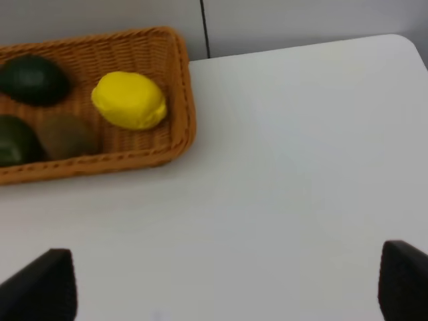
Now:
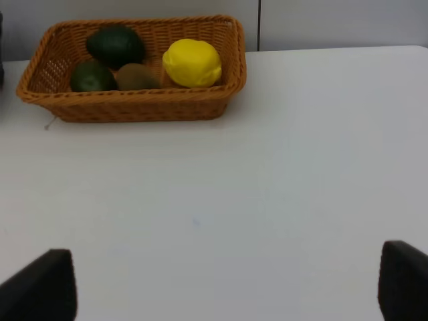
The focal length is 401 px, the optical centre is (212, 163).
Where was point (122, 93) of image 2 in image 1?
[45, 166]
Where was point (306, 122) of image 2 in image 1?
[271, 161]
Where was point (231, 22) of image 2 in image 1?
[169, 36]
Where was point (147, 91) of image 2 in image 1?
[76, 160]
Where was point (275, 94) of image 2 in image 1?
[232, 122]
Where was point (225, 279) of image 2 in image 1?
out of view
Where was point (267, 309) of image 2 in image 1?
out of view
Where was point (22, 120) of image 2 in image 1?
out of view
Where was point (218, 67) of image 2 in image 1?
[161, 106]
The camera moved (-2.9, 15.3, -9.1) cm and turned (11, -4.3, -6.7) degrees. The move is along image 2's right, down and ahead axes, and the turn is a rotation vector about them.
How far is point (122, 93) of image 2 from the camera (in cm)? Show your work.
In image 1: (45, 166)
Lens distortion: small
Without the rotation = (45, 166) rotated by (-11, 4.3, 6.7) degrees = (73, 225)
Parallax in y = 225 - 93 = 132 px
Pixels from centre = 225 - 163 = 62 px
Depth = (focal length * move down - pixels from centre * move ahead) / parallax = (401 * 15.3 - 62 * (-9.1)) / 132 = (6135.3 - (-564.2)) / 132 = 6699.5 / 132 = 50.8 cm
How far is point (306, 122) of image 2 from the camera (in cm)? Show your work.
In image 1: (271, 161)
Lens distortion: small
Without the rotation = (271, 161) rotated by (-11, 4.3, 6.7) degrees = (299, 248)
Parallax in y = 248 - 122 = 126 px
Pixels from centre = 248 - 163 = 85 px
Depth = (focal length * move down - pixels from centre * move ahead) / parallax = (401 * 15.3 - 85 * (-9.1)) / 126 = (6135.3 - (-773.5)) / 126 = 6908.8 / 126 = 54.8 cm
